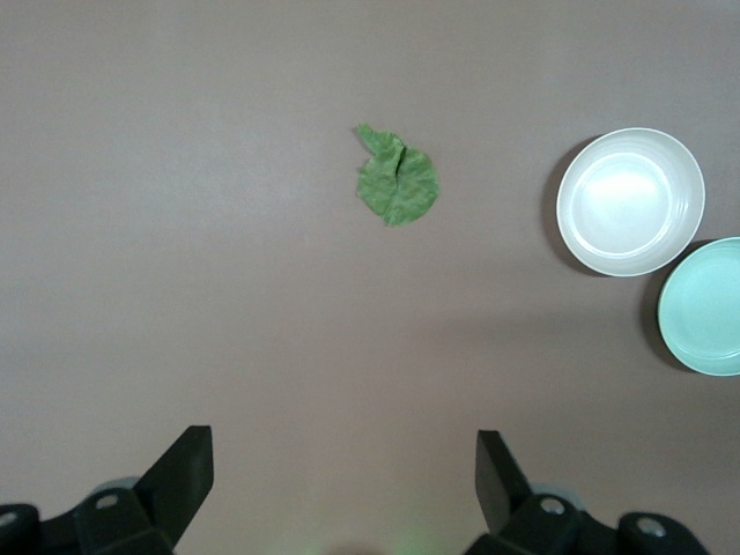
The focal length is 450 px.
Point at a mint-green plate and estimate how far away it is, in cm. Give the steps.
Pixel: (700, 297)
Edge pixels: (698, 249), (698, 371)
Size in the image = 371 - 249 = 122 px
Physical size ≈ 17.6 cm
Distance = focal length × physical size / size in the image = 450 × 17.6 / 122 = 64.9 cm
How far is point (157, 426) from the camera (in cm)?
68.5
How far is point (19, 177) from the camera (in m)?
0.63
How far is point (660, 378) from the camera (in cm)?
66.2
